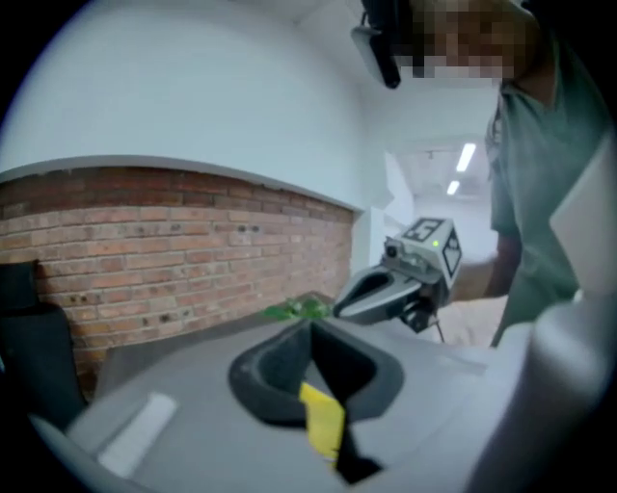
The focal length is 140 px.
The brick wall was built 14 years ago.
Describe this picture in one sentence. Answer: A fisheye view from a gripper shows a person in a greenish shirt with a device on their head, another handheld gripper with black-and-white markers, and a room with a partly brick wall.
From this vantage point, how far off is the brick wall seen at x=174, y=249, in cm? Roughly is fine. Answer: Around 43 cm.
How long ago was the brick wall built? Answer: 14 years ago
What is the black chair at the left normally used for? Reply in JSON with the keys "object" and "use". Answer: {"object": "black chair", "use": "sitting on"}
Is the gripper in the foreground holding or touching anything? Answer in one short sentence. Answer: It doesn't clearly appear to be holding anything, though a yellow strip is visible at its jaws.
